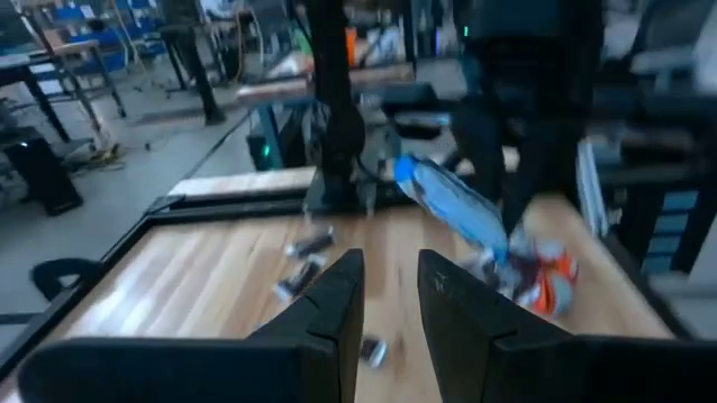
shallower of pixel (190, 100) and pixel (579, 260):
Pixel (579, 260).
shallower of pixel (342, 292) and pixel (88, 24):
Pixel (342, 292).
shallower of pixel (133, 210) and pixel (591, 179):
Pixel (591, 179).
